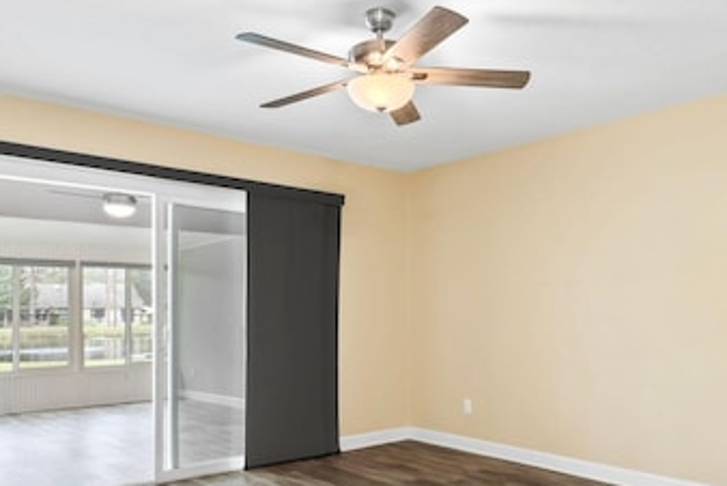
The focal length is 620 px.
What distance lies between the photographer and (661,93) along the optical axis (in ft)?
12.7

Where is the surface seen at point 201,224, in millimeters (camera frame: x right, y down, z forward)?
(-1239, -119, 4925)

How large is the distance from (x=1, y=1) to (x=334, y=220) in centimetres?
298

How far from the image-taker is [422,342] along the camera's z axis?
5.77 meters

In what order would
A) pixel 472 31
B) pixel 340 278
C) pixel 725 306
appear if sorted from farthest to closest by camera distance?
1. pixel 340 278
2. pixel 725 306
3. pixel 472 31

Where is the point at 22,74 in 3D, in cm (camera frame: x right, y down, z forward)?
(-189, -92, 371)

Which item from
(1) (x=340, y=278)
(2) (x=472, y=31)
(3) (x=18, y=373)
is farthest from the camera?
(3) (x=18, y=373)

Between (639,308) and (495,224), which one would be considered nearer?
(639,308)

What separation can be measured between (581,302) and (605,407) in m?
0.79

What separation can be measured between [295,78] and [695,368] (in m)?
3.06

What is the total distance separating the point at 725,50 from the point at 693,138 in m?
0.86

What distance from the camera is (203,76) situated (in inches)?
146

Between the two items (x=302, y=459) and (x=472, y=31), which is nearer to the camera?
(x=472, y=31)

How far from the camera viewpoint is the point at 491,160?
531cm

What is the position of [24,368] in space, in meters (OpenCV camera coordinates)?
(-4.13, 1.58, 7.76)

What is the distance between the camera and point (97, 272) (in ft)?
27.7

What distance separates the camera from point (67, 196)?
6326mm

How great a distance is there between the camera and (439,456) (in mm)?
5029

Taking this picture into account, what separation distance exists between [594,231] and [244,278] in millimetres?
2695

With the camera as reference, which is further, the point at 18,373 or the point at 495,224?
the point at 18,373

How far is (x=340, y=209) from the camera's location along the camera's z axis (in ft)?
18.1

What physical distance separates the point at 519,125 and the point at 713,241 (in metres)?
1.54

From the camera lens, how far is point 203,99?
410 cm
